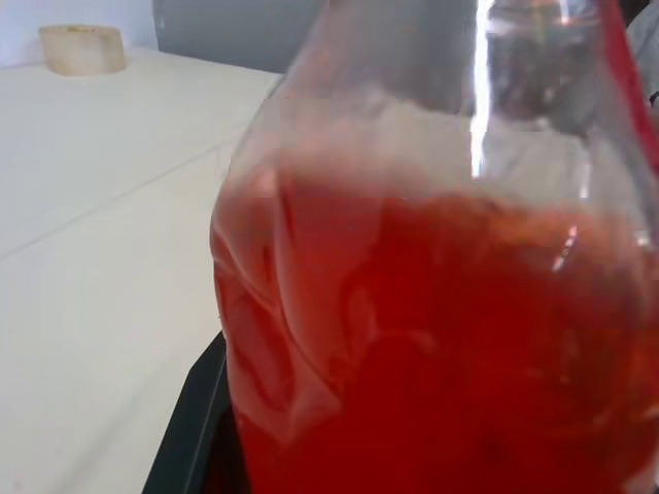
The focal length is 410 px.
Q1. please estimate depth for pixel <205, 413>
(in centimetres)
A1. Around 6.4 cm

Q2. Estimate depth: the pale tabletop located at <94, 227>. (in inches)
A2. Around 11.3 in

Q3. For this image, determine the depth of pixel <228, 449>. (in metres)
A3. Around 0.061 m

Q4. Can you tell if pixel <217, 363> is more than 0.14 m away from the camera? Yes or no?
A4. No

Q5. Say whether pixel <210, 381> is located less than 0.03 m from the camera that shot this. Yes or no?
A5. No

